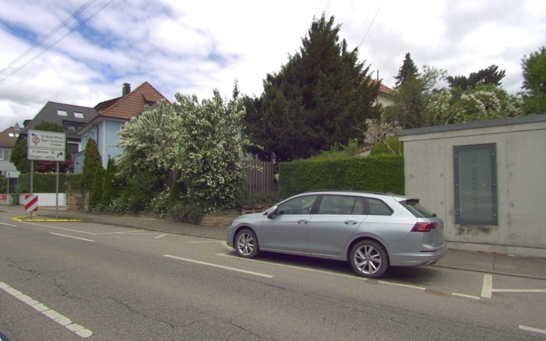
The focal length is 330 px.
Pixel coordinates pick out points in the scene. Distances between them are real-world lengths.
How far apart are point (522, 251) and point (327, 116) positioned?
9392 millimetres

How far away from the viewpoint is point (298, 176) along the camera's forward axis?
10.6 metres

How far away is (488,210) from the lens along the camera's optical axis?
788 cm

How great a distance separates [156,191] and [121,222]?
6.98 feet

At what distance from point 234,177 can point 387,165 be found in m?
6.33

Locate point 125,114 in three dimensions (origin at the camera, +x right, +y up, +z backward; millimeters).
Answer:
(-13700, 5037, -30212)

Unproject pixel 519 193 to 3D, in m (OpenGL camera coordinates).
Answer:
(5.42, -0.50, -7.43)

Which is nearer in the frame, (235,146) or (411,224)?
(411,224)

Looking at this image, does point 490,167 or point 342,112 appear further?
point 342,112

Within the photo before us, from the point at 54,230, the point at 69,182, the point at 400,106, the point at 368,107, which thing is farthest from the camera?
the point at 69,182

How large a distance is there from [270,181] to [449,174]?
28.2 ft

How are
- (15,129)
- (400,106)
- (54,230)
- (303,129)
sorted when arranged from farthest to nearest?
(15,129) > (400,106) > (303,129) > (54,230)

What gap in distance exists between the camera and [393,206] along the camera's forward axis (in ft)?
18.6

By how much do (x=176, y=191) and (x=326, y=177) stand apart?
291 inches

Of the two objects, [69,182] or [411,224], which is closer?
[411,224]

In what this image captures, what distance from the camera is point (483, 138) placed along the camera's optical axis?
310 inches

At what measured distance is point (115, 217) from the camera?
1630 centimetres

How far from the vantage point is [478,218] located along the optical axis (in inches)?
312

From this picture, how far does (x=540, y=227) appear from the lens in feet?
23.6

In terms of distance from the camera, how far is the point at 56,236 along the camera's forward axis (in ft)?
33.8

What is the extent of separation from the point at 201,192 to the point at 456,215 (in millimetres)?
8769

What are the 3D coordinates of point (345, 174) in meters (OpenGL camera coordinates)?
(2.09, -0.11, -9.65)

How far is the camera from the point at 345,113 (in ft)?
47.8
